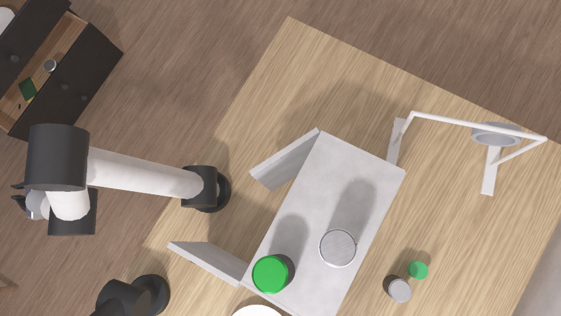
what is distance of the can @ <397, 288> to the camera
Around 89.7 cm.
What's nearer the camera in this picture, the point at <404, 283> or the point at <551, 62>?
Pretty sure it's the point at <404, 283>.
the camera and the cylinder @ <417, 269> less than 200 cm apart? Return a boolean.
True
Looking at this photo, what's the depth of the point at <300, 167>?
It's 104.5 cm away.
